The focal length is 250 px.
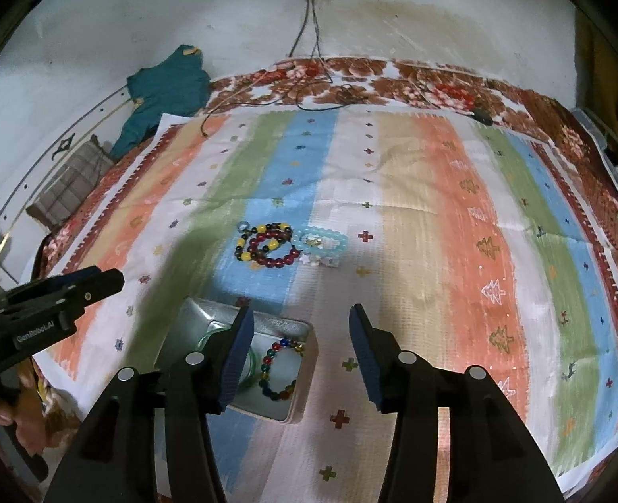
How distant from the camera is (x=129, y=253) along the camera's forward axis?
37.8 centimetres

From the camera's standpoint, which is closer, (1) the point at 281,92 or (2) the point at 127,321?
(2) the point at 127,321

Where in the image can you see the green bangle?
(248, 371)

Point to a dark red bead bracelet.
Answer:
(270, 245)

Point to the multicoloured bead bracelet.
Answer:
[280,369]

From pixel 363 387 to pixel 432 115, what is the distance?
2.211 ft

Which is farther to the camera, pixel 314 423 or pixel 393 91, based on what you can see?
pixel 393 91

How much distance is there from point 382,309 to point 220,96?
37.48 inches

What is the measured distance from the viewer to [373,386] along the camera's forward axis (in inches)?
2.86

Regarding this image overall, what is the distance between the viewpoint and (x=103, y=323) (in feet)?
0.951

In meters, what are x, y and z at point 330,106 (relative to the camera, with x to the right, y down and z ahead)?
(0.064, -0.417, 0.616)

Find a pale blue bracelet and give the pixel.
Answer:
[319, 242]

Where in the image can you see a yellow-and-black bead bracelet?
[246, 242]

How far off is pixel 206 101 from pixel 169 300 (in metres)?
0.842

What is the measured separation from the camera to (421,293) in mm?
272

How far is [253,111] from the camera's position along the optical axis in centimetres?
65.5

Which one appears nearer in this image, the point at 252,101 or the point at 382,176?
the point at 382,176

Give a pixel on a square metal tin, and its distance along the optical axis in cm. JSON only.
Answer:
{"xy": [186, 312], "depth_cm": 23.5}

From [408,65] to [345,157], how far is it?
615mm

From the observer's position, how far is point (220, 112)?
0.699m

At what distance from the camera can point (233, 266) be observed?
0.334 metres

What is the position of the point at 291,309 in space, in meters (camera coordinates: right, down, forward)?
(-0.021, 0.070, 0.286)

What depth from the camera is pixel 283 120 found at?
23.03 inches
